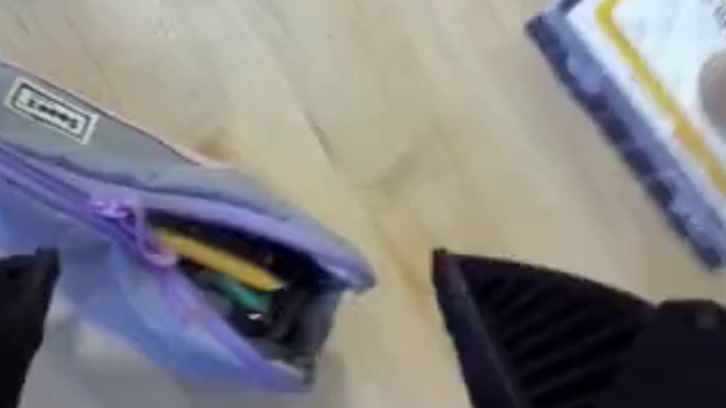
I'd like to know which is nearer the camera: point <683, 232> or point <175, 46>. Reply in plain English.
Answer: Looks like point <175, 46>.
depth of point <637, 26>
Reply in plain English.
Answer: Point <637, 26> sits about 0.508 meters away.
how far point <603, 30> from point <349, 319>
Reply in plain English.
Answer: ~0.219 meters
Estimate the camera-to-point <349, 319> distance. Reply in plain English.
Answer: The depth is 0.455 meters.
